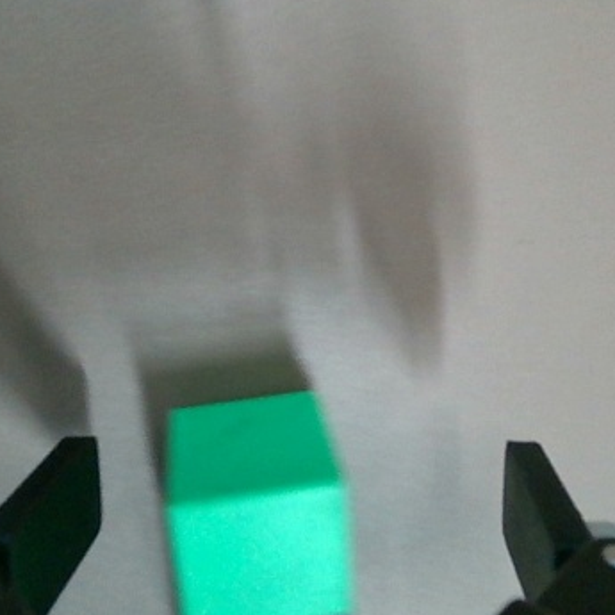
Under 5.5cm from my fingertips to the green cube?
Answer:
Yes
